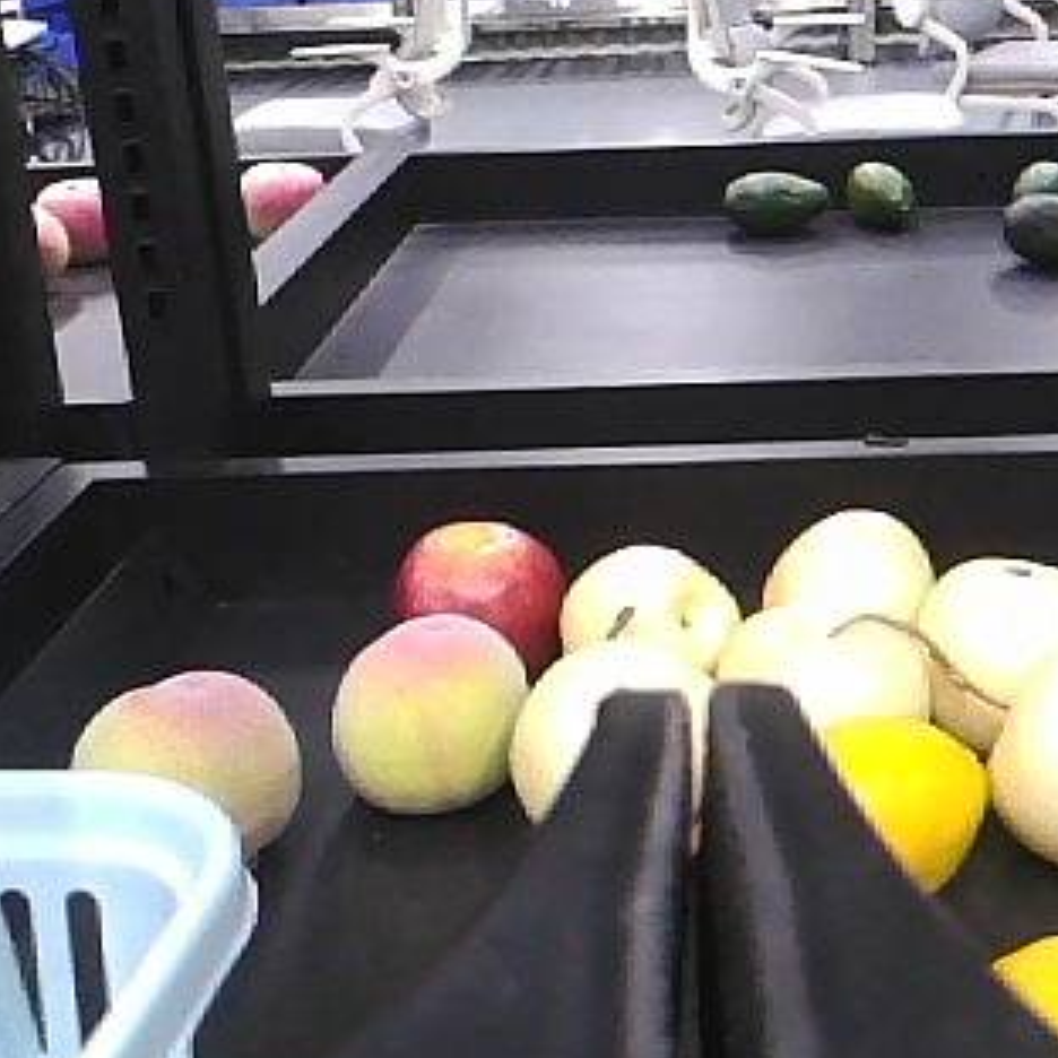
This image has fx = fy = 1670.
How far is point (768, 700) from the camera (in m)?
0.111
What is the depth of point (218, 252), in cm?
85.8
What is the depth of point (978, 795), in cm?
58.0
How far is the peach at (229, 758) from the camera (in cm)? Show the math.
Actual span ≈ 7.4 cm
Opposite edges: (115, 698), (295, 793)
Apparent span = √((295 - 115)² + (793 - 698)²) = 204 px
Depth = focal length · actual span / apparent span = 1670 · 7.4 / 204 = 60.6 cm
